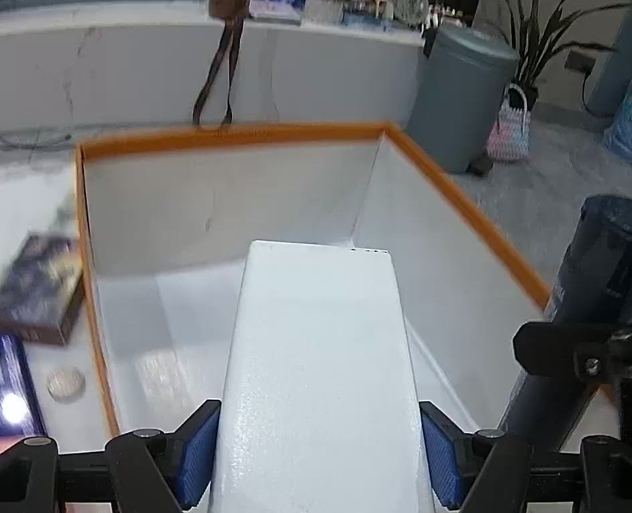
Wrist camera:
Compute the depth difference, the spot at (518, 8) minus the spot at (221, 143). Use a full sentence.
The offset in depth of the spot at (518, 8) relative to the spot at (221, 143) is 1.15 m.
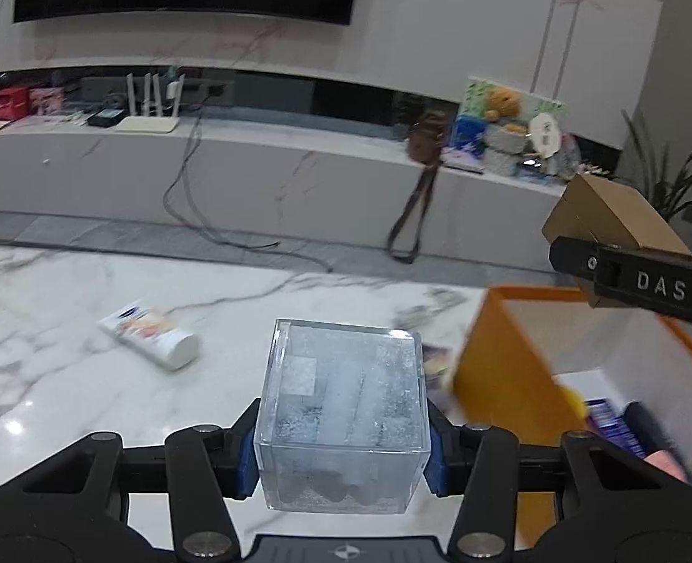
Compute the depth difference, the spot at (219, 119) minus the spot at (385, 348). Use a full sentence.
The offset in depth of the spot at (219, 119) relative to the spot at (385, 348) is 1.36 m.
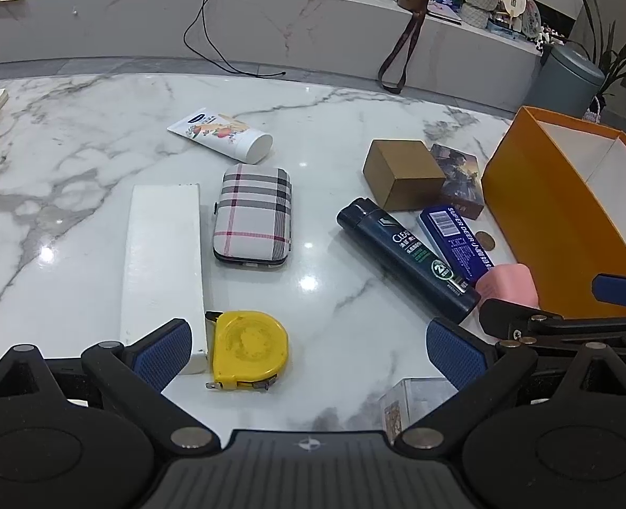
Compute the depth difference, the spot at (40, 28) minus the spot at (150, 154). Use a full sentence.
The offset in depth of the spot at (40, 28) relative to the spot at (150, 154) is 0.69 m.
